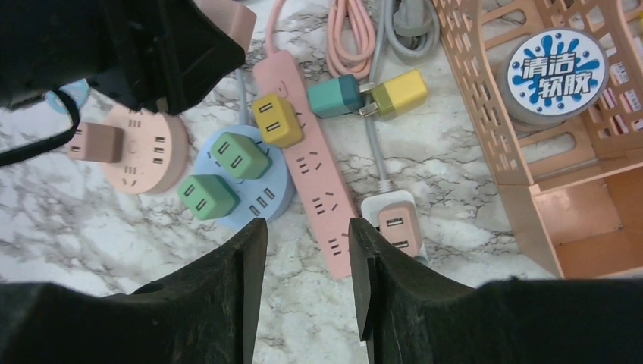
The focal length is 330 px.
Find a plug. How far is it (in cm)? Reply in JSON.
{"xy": [277, 123], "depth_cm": 28.0}
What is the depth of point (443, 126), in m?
0.314
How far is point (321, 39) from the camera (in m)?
0.344
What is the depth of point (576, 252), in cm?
26.6
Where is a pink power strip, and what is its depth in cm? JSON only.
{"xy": [320, 183], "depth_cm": 31.7}
